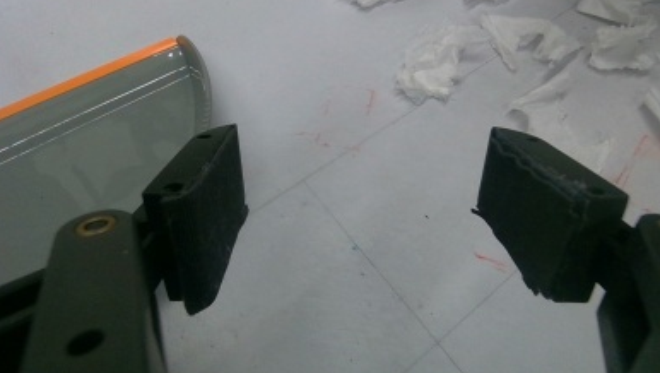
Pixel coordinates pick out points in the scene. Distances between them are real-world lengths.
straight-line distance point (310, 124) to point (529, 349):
14.1 cm
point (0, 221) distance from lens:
17.4 cm
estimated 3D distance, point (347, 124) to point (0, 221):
17.1 cm
